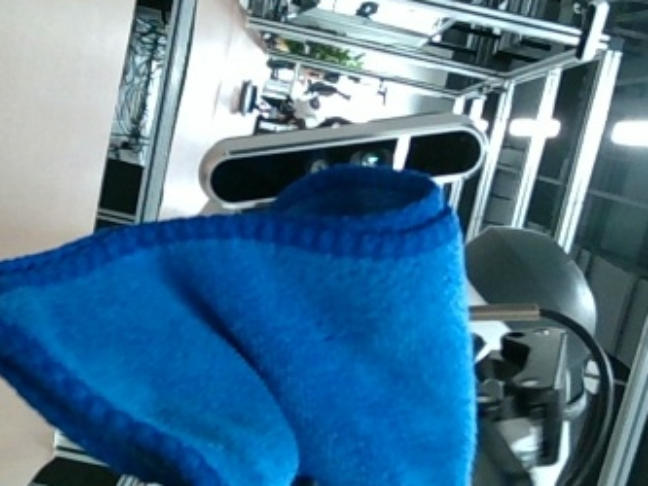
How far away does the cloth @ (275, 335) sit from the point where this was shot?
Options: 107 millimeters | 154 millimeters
154 millimeters
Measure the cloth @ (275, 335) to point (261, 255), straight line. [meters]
0.017 meters
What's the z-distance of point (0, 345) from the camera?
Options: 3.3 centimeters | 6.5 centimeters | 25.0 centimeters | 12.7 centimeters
12.7 centimeters
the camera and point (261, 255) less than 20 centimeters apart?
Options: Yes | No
Yes
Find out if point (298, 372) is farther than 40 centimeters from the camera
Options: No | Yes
No
